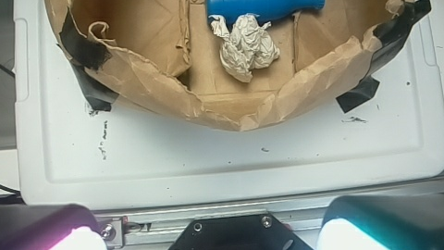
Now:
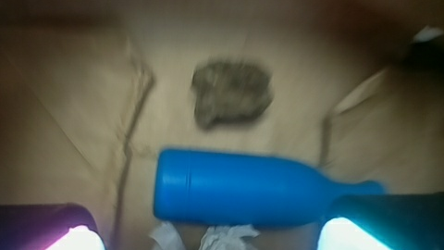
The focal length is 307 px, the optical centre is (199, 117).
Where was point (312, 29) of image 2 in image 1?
out of view
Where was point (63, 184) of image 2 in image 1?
[157, 22]
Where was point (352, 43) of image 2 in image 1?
out of view
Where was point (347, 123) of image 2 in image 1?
out of view
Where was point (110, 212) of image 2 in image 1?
[184, 30]
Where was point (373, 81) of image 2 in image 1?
out of view
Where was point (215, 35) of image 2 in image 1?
out of view
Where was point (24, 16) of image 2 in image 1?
out of view
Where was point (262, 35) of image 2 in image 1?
out of view
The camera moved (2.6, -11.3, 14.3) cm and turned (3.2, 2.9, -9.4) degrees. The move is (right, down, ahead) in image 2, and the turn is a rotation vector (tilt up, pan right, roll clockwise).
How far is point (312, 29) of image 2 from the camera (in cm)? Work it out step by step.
Match in image 1: out of view, so can't triangulate
Depth ≈ 15.8 cm
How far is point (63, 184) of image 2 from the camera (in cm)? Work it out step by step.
Match in image 1: (157, 22)
Lens distortion: small
Without the rotation = (157, 22) rotated by (-3.2, -2.9, 9.4) degrees = (157, 33)
Shift in y = 33 − 184 = -151 px
Pixels from centre = 33 − 117 = -84 px
Depth = (focal length × move down − pixels from centre × move ahead) / shift = (307 × (-11.3) − (-84) × 14.3) / (-151) = (-3469.1 − (-1201.2)) / (-151) = -2267.9 / (-151) = 15.0 cm
